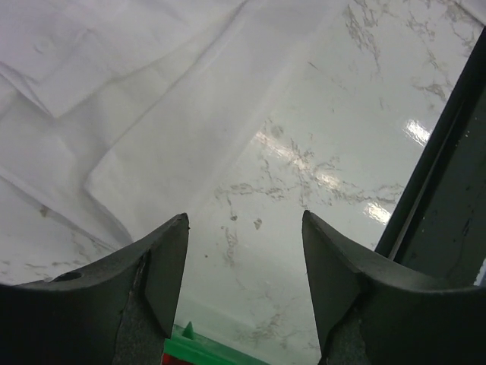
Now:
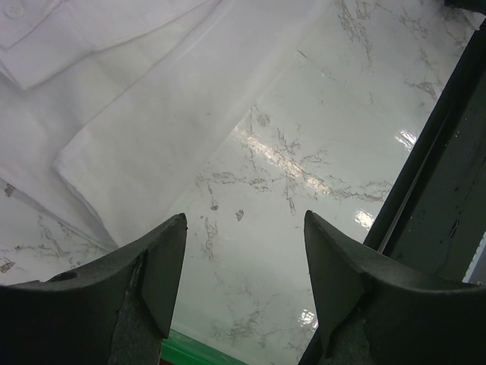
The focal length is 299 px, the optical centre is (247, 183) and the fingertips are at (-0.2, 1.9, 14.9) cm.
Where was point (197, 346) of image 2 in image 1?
[222, 349]
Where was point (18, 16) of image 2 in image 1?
[47, 50]
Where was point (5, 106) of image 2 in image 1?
[39, 134]
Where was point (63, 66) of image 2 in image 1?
[89, 94]
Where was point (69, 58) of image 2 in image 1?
[94, 86]
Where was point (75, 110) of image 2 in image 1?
[101, 134]
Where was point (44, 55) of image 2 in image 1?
[73, 86]
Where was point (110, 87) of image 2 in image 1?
[132, 110]
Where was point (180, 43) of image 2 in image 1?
[195, 63]
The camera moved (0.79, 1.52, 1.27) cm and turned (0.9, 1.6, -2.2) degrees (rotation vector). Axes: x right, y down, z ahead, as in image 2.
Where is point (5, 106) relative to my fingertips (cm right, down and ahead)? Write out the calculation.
Same point in image 1: (39, 134)
Lens distortion: small
Without the rotation = (39, 134) rotated by (-0.9, -1.6, 2.2) degrees = (29, 130)
Shift in x = 29 - 5 = 24 px
Pixels from centre = 29 - 247 = -218 px
Depth = (focal length · move right - pixels from centre · move ahead) / shift = (299 · 0.79 - (-218) · 1.27) / 24 = (236.21 - (-276.86)) / 24 = 513.07 / 24 = 21.4 cm
Right of the camera ≈ -17.6 cm
Down from the camera ≈ -5.6 cm
Offset = (right, down, depth) - fingertips = (-17.6, -5.6, 21.4) - (-0.2, 1.9, 14.9) = (-17.4, -7.5, 6.5) cm
Between the fingers? no
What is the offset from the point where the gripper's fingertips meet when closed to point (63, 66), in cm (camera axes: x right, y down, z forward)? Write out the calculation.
Same point in image 1: (89, 94)
Lens distortion: small
Without the rotation = (89, 94) rotated by (-0.9, -1.6, 2.2) degrees = (82, 92)
Shift in y = 92 - 66 = 26 px
Pixels from centre = 92 - 183 = -91 px
Depth = (focal length · move down - pixels from centre · move ahead) / shift = (299 · 1.52 - (-91) · 1.27) / 26 = (454.48 - (-115.57)) / 26 = 570.05 / 26 = 21.9 cm
Right of the camera ≈ -13.7 cm
Down from the camera ≈ -8.7 cm
Offset = (right, down, depth) - fingertips = (-13.7, -8.7, 21.9) - (-0.2, 1.9, 14.9) = (-13.5, -10.6, 7.0) cm
Between the fingers? no
